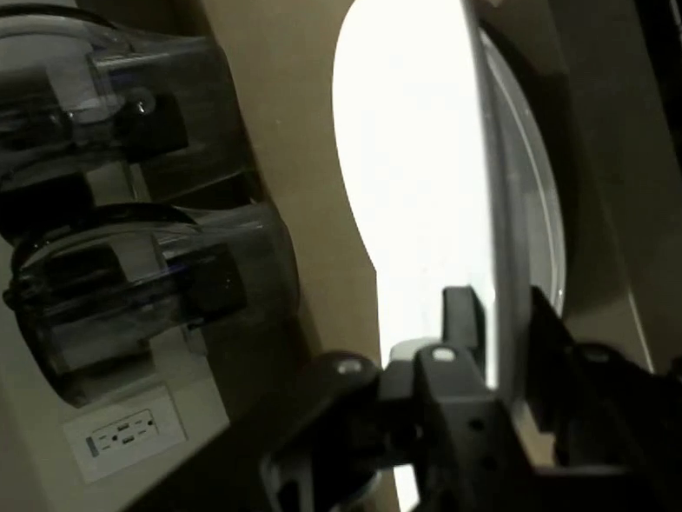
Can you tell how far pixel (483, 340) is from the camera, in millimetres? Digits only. 143
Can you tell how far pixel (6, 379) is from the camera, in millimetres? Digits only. 736
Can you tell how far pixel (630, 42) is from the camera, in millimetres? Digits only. 234
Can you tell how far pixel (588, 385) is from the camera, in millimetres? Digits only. 117
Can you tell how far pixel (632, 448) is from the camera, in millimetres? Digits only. 92
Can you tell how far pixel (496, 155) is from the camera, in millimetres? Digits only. 143
